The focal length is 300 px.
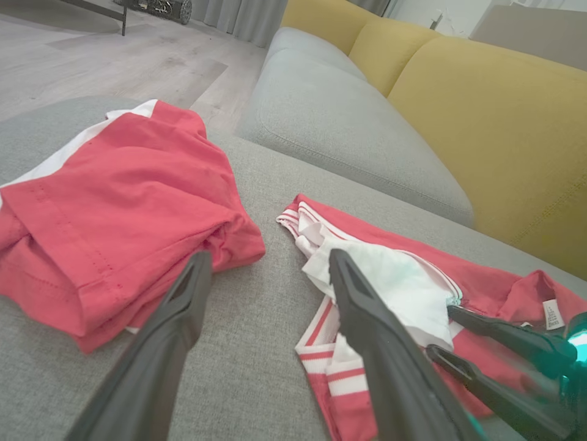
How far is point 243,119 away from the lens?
2.209 feet

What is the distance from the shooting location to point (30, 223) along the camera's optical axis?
5.49 inches

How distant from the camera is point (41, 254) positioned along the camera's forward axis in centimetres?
13.7

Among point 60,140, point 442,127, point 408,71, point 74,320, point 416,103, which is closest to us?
point 74,320

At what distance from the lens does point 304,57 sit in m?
1.248

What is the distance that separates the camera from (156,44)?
1.892 m

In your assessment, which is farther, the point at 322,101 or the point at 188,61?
the point at 188,61

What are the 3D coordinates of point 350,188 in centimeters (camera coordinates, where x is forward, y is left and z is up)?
(41.0, -7.5, 4.2)

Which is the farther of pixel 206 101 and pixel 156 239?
pixel 206 101

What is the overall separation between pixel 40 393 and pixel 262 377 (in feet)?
0.350

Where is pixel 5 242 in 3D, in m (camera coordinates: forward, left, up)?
(0.134, 0.145, -0.011)

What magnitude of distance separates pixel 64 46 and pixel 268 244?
1729 mm

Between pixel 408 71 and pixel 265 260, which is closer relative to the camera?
pixel 265 260

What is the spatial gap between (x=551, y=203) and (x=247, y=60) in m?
2.435

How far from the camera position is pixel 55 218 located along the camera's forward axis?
14.6 cm

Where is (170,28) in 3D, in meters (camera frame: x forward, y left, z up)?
(2.403, 1.003, 1.579)

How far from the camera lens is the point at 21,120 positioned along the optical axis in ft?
0.898

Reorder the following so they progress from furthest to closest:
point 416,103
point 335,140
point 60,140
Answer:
point 416,103, point 335,140, point 60,140

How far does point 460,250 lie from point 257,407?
323mm

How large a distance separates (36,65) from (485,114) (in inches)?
62.17

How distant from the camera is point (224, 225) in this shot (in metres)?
0.172

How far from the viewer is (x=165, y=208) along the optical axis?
16.8cm

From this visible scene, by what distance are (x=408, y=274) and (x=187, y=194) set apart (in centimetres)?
17.5
